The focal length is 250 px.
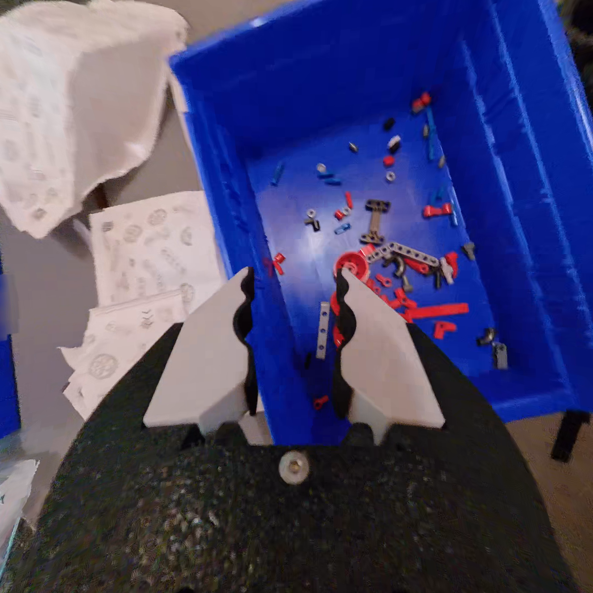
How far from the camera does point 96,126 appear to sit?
225 mm

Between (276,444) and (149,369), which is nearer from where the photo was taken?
(149,369)

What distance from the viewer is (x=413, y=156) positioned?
23.5 cm

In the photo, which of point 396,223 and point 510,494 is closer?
point 510,494

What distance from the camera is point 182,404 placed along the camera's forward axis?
0.066 m

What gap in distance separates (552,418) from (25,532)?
547 mm

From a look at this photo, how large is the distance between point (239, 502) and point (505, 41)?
268 millimetres

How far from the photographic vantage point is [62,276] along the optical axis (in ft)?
0.896

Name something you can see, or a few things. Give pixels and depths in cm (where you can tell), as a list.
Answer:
- blue bin [529,199]: 16.9 cm
- red wheel hub [350,263]
- long grey angled beam [405,253]: 23.0 cm

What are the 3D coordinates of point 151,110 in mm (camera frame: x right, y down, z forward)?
(-145, -187, 250)

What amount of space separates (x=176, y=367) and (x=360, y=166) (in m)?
0.242

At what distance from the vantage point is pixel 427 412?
0.211ft

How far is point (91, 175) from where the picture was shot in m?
0.238

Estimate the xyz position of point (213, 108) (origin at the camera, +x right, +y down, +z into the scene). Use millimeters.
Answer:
(-62, -141, 186)

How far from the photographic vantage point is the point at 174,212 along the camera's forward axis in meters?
0.230

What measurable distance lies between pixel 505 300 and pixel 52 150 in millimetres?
423

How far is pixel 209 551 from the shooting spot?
40 mm

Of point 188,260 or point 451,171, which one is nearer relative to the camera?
point 188,260
